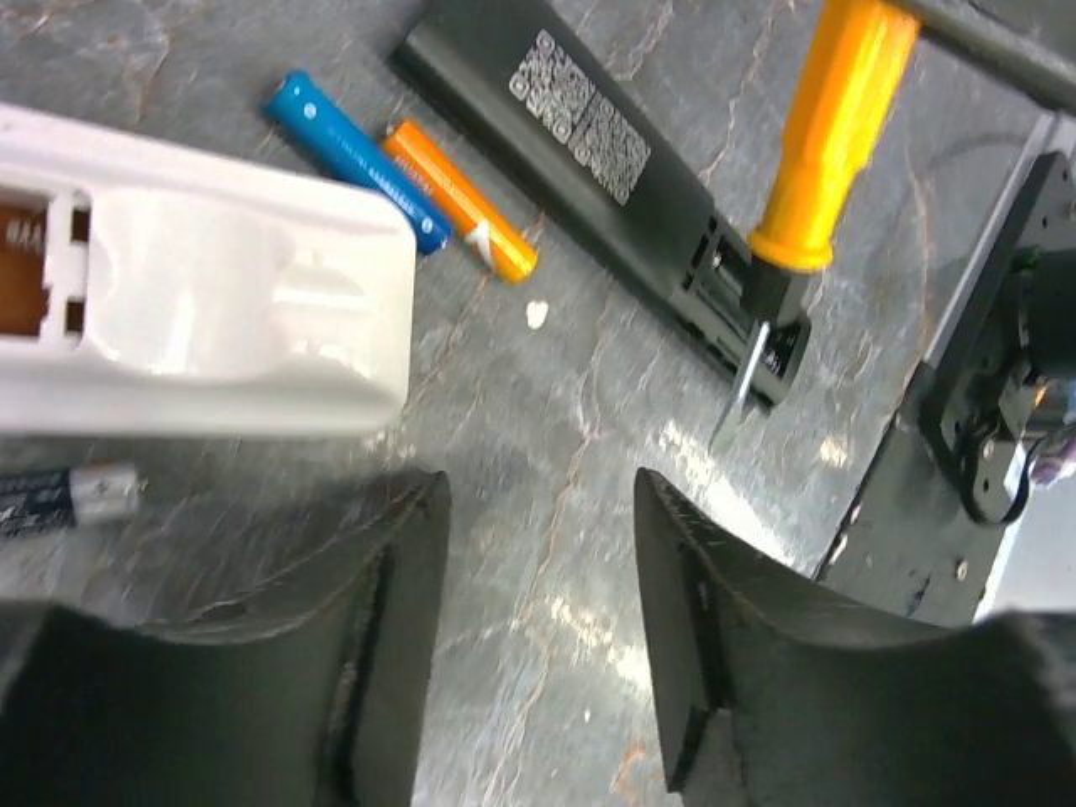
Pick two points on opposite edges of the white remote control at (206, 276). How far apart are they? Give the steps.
Real size ~ 4.7 cm
Edge pixels: (205, 435), (208, 156)
Apparent size = sqrt((208 - 205)**2 + (435 - 156)**2) = 279 px
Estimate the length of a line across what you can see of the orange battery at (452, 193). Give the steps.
Real size ~ 4.2 cm
Edge pixels: (394, 130), (527, 275)
Apparent size = sqrt((527 - 394)**2 + (275 - 130)**2) = 197 px
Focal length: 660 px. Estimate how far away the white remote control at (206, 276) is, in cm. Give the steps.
Depth = focal length * real size / apparent size = 660 * 4.7 / 279 = 11.1 cm
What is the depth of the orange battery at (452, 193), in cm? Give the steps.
Depth = focal length * real size / apparent size = 660 * 4.2 / 197 = 14.1 cm
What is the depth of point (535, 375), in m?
0.168
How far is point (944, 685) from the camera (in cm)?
4.1
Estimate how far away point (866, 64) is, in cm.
11.9
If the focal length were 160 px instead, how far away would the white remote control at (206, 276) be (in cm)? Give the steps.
Depth = focal length * real size / apparent size = 160 * 4.7 / 279 = 2.7 cm
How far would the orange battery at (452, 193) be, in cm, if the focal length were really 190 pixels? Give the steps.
Depth = focal length * real size / apparent size = 190 * 4.2 / 197 = 4.1 cm
